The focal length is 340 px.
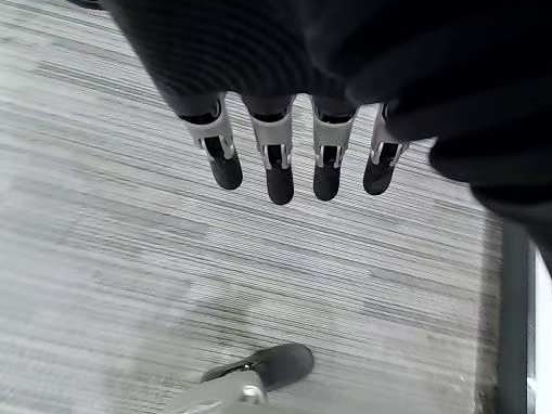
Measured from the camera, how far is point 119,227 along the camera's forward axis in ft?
1.76

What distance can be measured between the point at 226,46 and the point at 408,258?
0.54 m

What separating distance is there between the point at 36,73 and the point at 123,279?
37.5 cm

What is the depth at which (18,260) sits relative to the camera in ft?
1.68

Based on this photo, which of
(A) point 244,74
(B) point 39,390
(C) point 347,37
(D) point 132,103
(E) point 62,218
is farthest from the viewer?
(D) point 132,103

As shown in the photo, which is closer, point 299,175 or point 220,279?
point 220,279

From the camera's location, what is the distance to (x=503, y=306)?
0.53 m

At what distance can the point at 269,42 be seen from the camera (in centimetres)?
7.6

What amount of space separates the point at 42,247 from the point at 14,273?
1.95 inches

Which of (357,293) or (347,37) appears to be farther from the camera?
(357,293)

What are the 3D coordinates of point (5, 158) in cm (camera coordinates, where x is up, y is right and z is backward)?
(7.1, -40.9, -55.9)

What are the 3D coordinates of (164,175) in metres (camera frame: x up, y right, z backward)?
(0.050, -0.178, -0.568)

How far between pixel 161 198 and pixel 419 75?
53.4 centimetres

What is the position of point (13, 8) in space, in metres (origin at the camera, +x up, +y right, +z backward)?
(0.337, -0.445, -0.643)

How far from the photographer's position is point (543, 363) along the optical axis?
427mm

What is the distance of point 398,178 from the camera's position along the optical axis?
59.3 cm

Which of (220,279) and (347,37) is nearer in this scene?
(347,37)

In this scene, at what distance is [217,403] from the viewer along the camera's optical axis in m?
0.23

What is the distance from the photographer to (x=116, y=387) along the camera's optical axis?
0.47 metres

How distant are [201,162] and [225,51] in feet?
1.68

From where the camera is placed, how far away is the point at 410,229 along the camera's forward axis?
1.863ft

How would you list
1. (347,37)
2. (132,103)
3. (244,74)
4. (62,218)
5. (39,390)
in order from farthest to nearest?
1. (132,103)
2. (62,218)
3. (39,390)
4. (244,74)
5. (347,37)

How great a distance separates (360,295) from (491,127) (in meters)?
0.50
